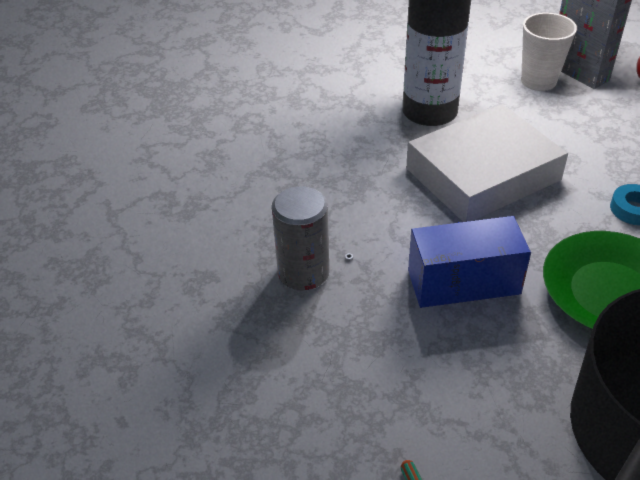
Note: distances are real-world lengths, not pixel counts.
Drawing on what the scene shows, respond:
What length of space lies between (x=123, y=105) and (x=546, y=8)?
791 millimetres

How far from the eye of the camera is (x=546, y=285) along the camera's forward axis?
3.141 feet

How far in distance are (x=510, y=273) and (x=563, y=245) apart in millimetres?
108

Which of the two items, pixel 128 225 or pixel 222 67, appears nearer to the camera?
pixel 128 225

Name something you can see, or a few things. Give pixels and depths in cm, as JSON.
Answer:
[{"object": "box", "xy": [485, 162], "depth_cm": 108.3}, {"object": "can", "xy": [301, 237], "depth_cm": 92.0}]

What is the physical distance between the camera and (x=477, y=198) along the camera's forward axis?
1044 millimetres

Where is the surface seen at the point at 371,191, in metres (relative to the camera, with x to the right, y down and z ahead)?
(0.073, -0.069, 1.120)

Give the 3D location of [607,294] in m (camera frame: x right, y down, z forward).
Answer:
(0.352, 0.067, 0.969)

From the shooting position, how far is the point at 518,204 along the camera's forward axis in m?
1.094

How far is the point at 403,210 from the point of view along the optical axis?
109.1cm

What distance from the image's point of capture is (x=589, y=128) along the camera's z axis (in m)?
1.211

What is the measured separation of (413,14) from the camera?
43.94 inches

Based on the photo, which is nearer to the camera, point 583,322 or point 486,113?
point 583,322

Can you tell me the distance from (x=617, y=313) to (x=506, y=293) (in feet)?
0.525

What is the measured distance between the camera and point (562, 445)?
82.9cm

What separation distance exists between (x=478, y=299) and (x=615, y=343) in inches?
6.59

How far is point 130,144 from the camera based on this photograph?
1.211m
